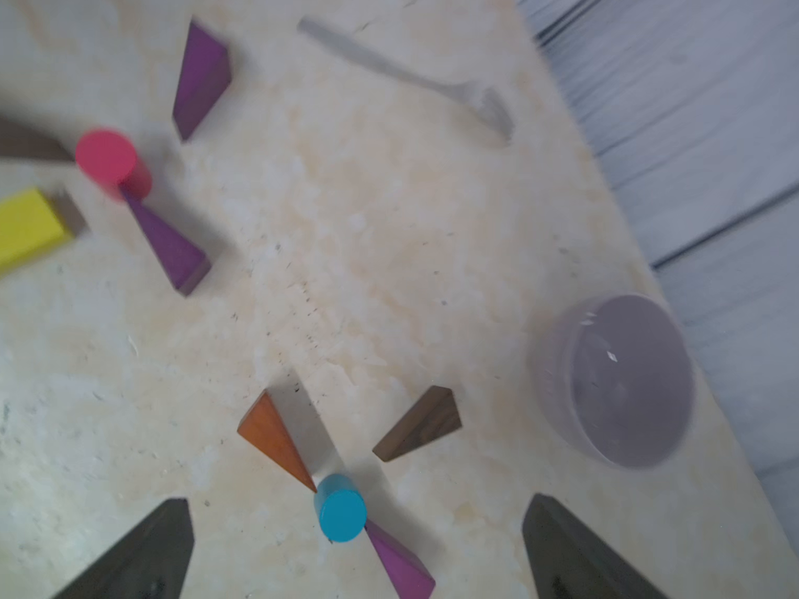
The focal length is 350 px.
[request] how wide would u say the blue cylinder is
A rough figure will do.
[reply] 0.03 m.
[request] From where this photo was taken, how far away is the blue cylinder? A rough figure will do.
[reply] 0.21 m.
